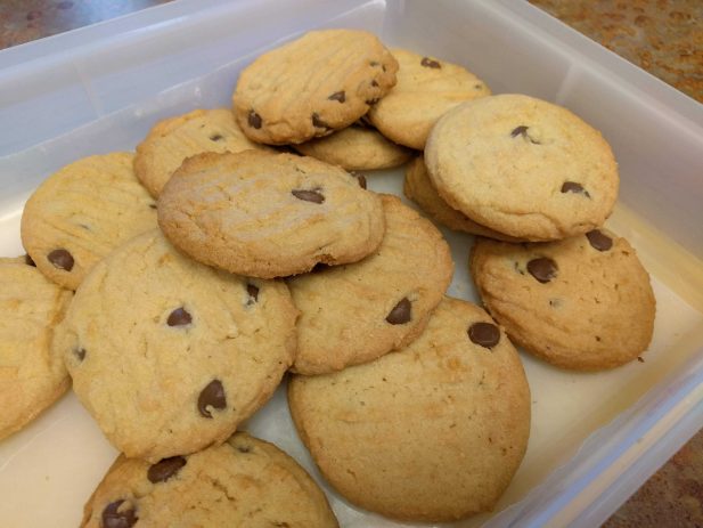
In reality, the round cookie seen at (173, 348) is 0.073 m wide.
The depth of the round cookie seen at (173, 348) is 0.255 m.
